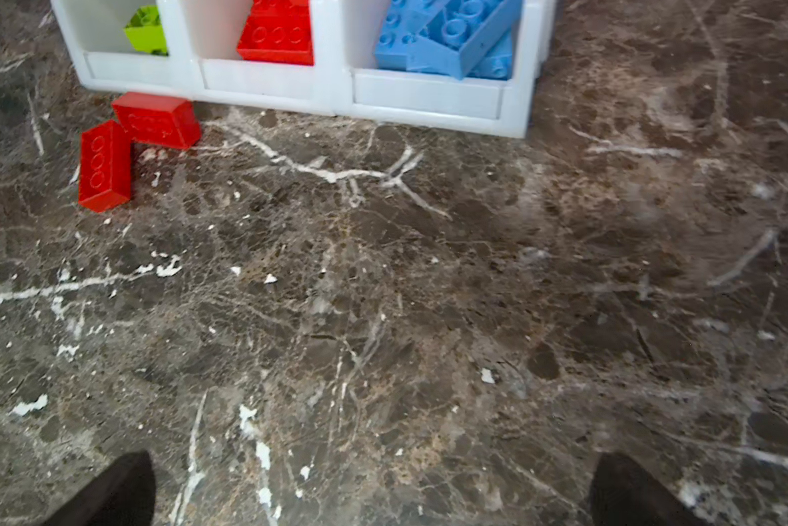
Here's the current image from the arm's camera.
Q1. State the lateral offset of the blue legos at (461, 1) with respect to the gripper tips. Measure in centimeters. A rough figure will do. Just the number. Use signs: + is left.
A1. -6

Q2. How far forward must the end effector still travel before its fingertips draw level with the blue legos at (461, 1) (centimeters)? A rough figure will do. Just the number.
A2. 23

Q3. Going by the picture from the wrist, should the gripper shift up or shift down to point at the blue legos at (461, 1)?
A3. up

